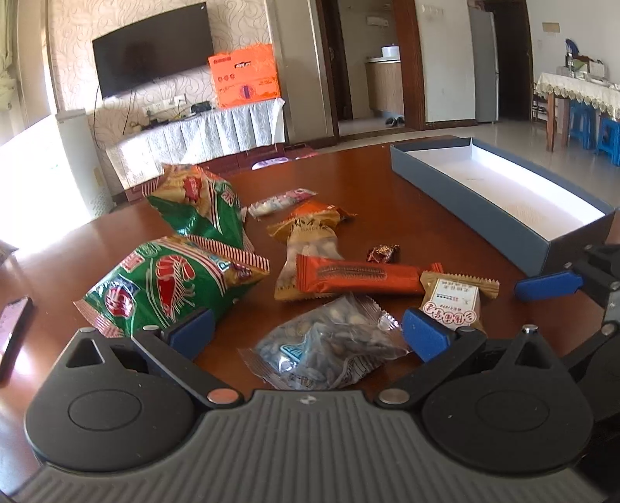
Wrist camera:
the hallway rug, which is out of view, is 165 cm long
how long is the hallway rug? 165 cm
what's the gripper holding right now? nothing, the jaws look open
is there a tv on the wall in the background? yes, there's a dark flat tv up on the wall.
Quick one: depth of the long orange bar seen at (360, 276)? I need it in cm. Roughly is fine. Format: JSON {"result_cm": 19}
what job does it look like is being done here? it looks like snack packets are being picked up, maybe to go in the open box.
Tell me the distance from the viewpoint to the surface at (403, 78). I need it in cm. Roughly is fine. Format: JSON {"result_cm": 242}
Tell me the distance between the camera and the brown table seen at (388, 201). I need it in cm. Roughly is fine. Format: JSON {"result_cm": 35}
